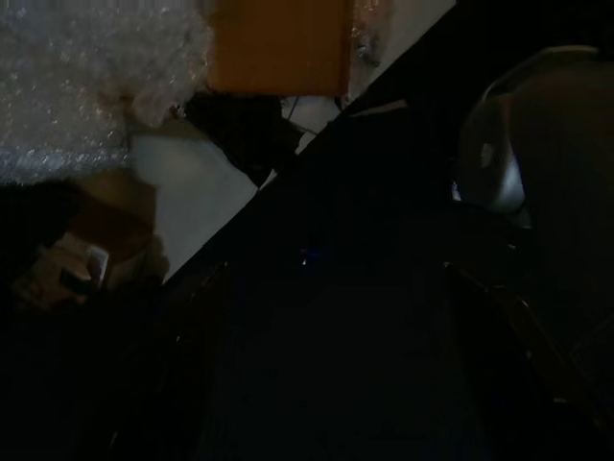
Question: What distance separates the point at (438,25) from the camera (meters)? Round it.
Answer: Looks like 0.52m.

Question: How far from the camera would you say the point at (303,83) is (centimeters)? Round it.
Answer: Somewhere near 39cm.

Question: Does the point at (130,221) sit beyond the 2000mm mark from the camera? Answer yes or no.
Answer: no

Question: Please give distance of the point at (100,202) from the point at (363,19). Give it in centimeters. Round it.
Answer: I get 62cm.

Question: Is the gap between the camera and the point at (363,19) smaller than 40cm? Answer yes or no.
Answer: no

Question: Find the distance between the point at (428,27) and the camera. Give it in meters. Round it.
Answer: 0.52m, roughly.

